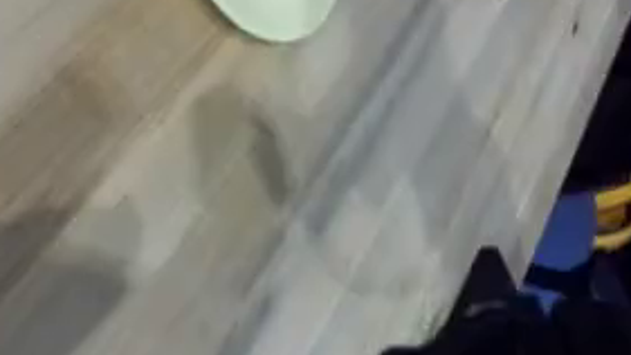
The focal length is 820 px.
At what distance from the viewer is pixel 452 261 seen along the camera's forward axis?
0.523 m

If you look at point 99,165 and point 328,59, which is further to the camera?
point 328,59

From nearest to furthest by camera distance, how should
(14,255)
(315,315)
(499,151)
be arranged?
1. (14,255)
2. (315,315)
3. (499,151)

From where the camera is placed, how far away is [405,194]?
18.97 inches

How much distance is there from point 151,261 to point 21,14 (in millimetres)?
103

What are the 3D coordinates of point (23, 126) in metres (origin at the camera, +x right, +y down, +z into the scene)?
(-0.101, -0.017, 0.292)

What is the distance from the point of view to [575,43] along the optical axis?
703 mm

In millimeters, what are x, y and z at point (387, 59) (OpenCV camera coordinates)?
(41, -67, 472)

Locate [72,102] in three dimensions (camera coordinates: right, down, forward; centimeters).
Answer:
(-8.8, -2.7, 30.8)

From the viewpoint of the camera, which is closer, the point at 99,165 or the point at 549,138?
the point at 99,165

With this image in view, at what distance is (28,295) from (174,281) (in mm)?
67

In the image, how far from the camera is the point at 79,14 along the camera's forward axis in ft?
1.024

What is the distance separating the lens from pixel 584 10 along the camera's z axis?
0.719 m

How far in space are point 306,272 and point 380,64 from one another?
0.432 ft

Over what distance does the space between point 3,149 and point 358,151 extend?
0.678 ft

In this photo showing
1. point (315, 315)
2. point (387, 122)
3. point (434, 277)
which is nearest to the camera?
point (315, 315)

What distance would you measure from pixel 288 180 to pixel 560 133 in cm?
34.8

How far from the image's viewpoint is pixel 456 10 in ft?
1.766

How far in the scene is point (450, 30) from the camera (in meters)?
0.529

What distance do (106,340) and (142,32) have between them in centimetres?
12.1

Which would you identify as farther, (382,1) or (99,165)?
(382,1)

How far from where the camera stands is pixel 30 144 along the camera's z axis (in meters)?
0.293

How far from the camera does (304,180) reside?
40.9 centimetres
